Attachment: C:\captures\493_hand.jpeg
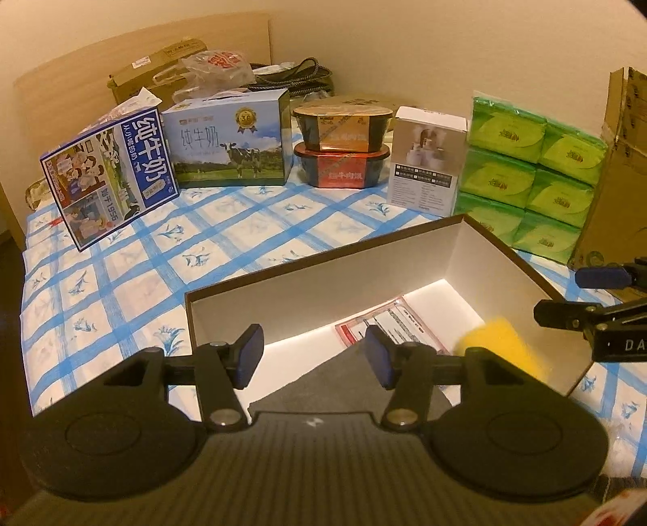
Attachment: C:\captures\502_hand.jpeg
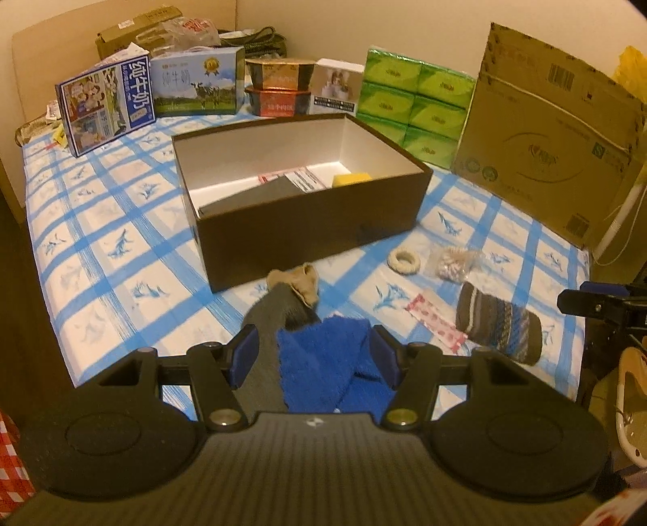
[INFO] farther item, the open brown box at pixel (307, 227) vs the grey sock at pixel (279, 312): the open brown box
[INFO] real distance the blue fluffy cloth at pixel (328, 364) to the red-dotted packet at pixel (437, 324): 0.17 m
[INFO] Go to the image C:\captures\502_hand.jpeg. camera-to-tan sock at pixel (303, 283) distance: 0.30 m
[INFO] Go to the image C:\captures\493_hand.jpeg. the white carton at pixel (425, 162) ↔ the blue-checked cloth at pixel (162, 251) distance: 0.50 m
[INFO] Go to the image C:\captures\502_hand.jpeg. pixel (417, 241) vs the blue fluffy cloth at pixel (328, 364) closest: the blue fluffy cloth at pixel (328, 364)
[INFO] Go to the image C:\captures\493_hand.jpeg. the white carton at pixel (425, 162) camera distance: 0.50 m
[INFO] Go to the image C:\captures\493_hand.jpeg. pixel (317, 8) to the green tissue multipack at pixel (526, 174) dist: 1.23 m
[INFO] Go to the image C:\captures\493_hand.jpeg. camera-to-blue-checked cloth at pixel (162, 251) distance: 0.49 m
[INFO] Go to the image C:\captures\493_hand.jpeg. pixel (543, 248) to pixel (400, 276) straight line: 0.32 m
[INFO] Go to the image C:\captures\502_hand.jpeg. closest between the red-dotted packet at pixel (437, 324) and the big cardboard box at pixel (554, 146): the red-dotted packet
